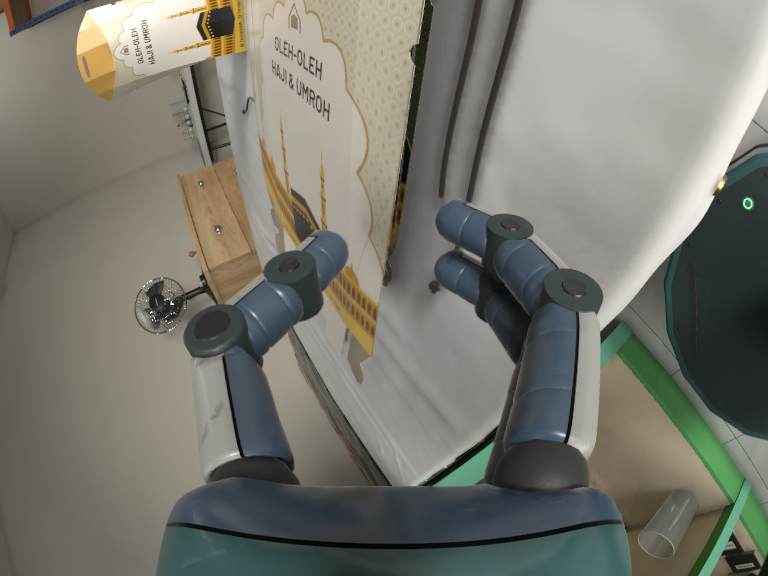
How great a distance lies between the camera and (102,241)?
1.941 metres

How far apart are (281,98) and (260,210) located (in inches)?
23.66

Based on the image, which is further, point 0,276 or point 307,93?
point 0,276

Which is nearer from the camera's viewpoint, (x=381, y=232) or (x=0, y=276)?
(x=381, y=232)

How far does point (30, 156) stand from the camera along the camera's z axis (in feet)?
5.547

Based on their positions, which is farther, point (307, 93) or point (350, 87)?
point (307, 93)

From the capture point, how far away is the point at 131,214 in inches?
83.31

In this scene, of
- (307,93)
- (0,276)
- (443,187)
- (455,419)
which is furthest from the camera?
(0,276)

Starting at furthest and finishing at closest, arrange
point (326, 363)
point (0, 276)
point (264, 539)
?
point (0, 276) → point (326, 363) → point (264, 539)

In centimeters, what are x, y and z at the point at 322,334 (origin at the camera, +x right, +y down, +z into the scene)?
(-11.1, 8.4, 63.3)

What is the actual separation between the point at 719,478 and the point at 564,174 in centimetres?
110.0

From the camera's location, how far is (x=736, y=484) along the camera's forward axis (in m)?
0.533

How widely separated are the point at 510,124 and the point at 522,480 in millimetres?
127

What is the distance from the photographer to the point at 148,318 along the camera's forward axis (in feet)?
4.434

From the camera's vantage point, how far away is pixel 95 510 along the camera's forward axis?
38.80 inches

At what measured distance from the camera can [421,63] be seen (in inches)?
5.70

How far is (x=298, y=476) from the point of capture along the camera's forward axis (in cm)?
125.1

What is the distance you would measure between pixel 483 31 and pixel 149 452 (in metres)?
1.738

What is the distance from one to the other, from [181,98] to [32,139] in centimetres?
133.2

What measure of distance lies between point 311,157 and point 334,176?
0.90 inches

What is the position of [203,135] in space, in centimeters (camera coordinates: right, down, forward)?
(-125.6, -106.1, 210.8)

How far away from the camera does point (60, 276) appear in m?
1.728

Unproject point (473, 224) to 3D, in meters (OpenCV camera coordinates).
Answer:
(0.025, -0.018, 0.097)
